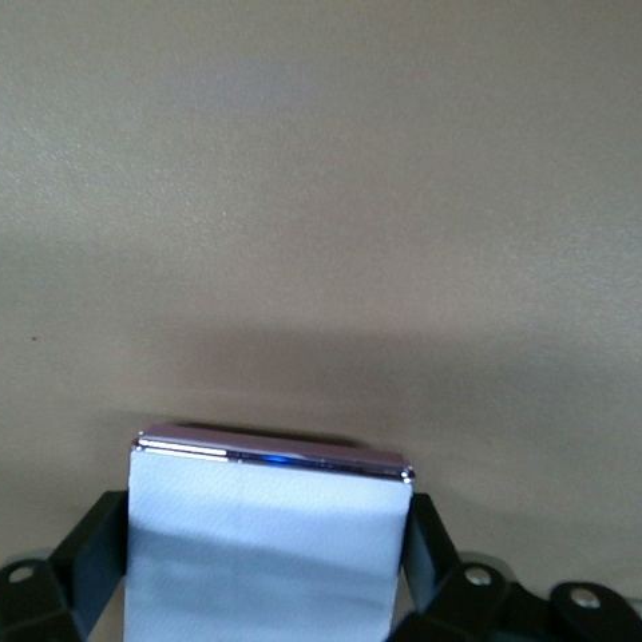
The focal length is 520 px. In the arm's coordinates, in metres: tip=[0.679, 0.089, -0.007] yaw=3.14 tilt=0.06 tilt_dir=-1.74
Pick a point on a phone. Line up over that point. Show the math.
Phone: pixel (268, 538)
Going straight down, the gripper lands at: (271, 511)
Gap right in the image ≈ 0.000 m
Gap up in the image ≈ 0.006 m, ignoring height (the point only appears below the landing spot because of the viewpoint)
Image right, in the arm's axes = (cos(yaw), sin(yaw)) = (cos(3.14), sin(3.14)) = (-1.000, 0.002)
Image up, in the arm's axes = (-sin(yaw), cos(yaw)) = (-0.002, -1.000)
Move = gap right * image right + gap up * image up = 0.000 * (-1.000, 0.002) + 0.006 * (-0.002, -1.000) = (0.000, -0.006) m
New position = tip + move = (0.679, 0.089) + (0.000, -0.006) = (0.679, 0.083) m
Length of the move = sqrt(0.000^2 + (-0.006)^2) = 0.006 m
Lined up before the move (within 0.02 m)? 0.006 < 0.02, so yes
